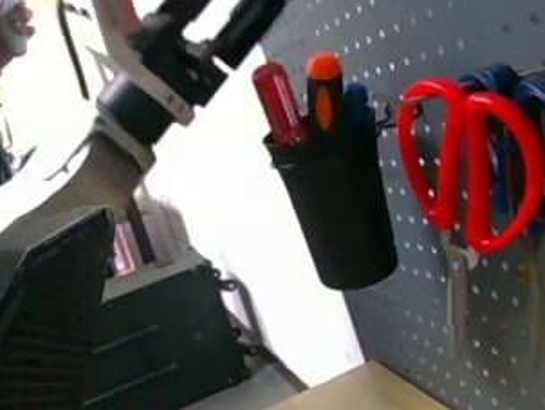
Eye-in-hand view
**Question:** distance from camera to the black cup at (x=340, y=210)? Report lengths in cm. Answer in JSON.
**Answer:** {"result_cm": 47.4}

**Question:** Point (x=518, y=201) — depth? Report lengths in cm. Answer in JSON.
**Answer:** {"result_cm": 35.3}

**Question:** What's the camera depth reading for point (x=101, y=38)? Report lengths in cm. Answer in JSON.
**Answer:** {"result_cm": 39.6}

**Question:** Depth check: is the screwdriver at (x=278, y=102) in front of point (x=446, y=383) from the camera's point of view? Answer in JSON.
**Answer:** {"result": true}

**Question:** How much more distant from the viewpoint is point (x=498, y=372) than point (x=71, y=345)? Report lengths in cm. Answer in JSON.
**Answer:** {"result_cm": 42.8}

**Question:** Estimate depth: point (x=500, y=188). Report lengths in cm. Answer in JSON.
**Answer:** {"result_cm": 35.9}

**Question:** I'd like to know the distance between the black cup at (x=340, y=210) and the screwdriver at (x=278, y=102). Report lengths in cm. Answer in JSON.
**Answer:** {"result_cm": 8.4}

